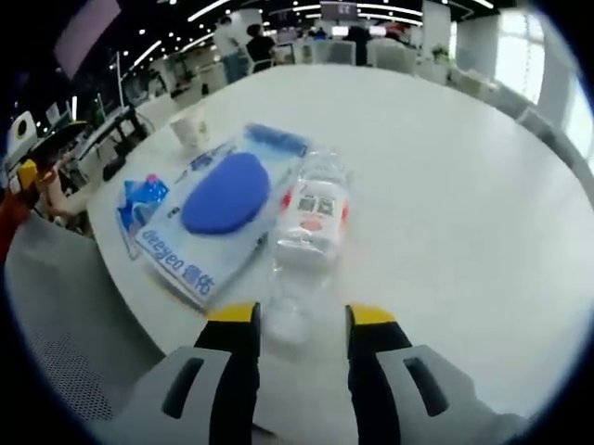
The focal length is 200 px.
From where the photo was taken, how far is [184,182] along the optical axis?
0.194 metres

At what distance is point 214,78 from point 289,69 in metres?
3.866

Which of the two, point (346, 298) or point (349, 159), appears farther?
point (349, 159)

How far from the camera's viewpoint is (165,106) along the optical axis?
140.4 centimetres

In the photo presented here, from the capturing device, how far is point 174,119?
269 millimetres

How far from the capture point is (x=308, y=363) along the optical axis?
115 mm

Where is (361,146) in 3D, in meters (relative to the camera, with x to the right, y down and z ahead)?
(0.089, -0.106, 0.267)

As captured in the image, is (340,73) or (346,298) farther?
(340,73)

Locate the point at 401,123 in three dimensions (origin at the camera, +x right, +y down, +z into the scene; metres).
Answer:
(0.193, -0.184, 0.312)

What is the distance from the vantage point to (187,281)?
139 mm

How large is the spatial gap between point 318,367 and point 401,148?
0.295 m

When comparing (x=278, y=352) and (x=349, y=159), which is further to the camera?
(x=349, y=159)

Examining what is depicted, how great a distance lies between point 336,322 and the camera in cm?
13.3

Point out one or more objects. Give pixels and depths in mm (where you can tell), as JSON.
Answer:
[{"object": "desk", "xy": [445, 185], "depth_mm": 204}, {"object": "blue-oval packet", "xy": [209, 218], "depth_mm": 174}, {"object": "small blue pack", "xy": [139, 199]}]

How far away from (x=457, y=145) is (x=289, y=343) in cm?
40.4

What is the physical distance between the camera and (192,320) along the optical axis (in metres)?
0.140

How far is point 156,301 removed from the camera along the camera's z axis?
151mm

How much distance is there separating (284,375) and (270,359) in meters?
0.017
